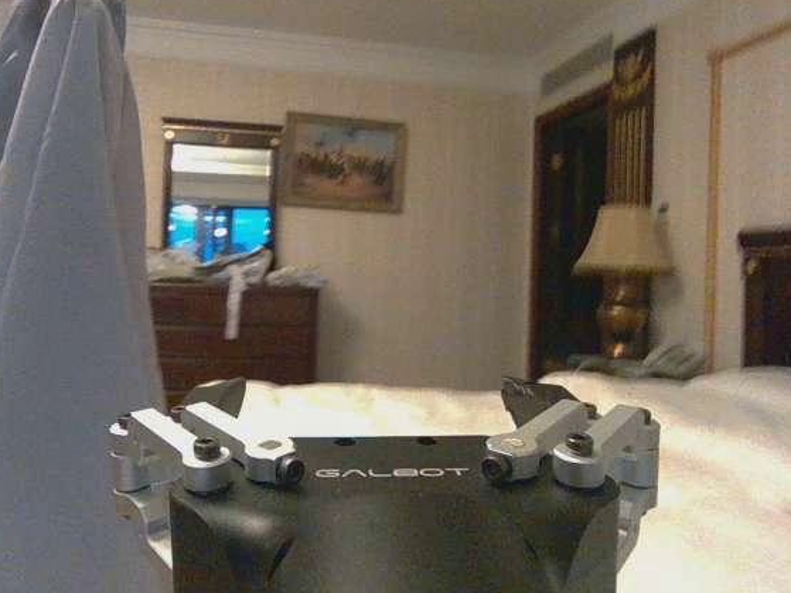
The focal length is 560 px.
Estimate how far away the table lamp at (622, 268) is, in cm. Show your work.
Physical span ≈ 62.8 cm
Opposite edges: (601, 332), (643, 206)
Span in the image = √((643 − 601)² + (332 − 206)²) = 133 px
Distance = focal length × physical span / span in the image = 560 × 62.8 / 133 = 264.4 cm
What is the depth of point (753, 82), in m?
2.279
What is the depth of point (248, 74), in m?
3.644
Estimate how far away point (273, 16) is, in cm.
342.0
